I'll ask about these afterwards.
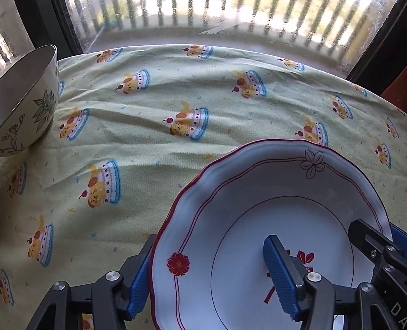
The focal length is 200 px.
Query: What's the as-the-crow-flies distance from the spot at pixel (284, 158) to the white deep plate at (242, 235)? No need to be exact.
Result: Approximately 6 centimetres.
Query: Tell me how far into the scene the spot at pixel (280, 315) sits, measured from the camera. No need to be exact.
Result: Approximately 10 centimetres.
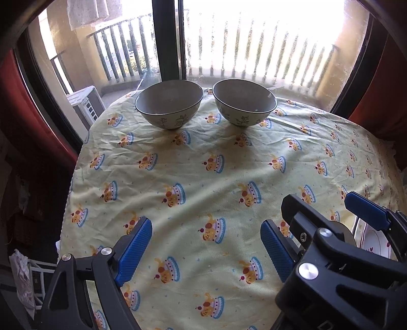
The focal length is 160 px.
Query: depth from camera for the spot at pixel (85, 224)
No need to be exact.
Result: Approximately 20 centimetres.
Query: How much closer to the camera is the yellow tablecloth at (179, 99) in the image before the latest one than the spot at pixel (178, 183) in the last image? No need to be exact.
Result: 7 centimetres.
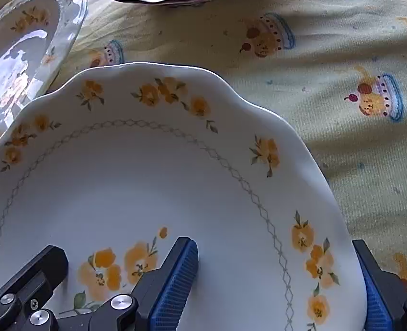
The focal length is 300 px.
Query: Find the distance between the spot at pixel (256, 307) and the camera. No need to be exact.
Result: Approximately 10 centimetres.
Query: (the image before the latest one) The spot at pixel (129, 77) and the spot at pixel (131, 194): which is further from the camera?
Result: The spot at pixel (129, 77).
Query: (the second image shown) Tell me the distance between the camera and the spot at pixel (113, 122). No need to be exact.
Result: Approximately 31 centimetres.
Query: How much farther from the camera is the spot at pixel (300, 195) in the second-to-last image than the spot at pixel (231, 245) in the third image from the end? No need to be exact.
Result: 13 centimetres.
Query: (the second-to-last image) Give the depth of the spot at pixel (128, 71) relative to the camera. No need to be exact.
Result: Approximately 165 centimetres.
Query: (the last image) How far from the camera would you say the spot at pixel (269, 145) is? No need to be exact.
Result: Approximately 11 centimetres.
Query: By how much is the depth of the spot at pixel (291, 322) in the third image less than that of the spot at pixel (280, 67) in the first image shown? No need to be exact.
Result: 11 centimetres.
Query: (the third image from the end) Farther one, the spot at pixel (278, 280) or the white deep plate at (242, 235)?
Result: The white deep plate at (242, 235).
